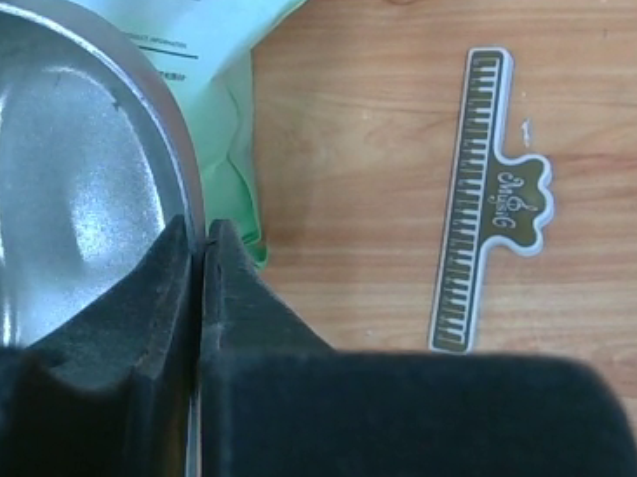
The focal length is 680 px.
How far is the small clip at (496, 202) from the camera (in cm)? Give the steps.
Physical size ≈ 4.6 cm
Edge pixels: (449, 196), (552, 210)
Size in the image = √((552 - 449)² + (210 - 196)²) = 104 px
Distance = focal length × physical size / size in the image = 680 × 4.6 / 104 = 30.1 cm
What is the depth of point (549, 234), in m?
0.32
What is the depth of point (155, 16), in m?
0.29
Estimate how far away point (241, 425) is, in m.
0.03
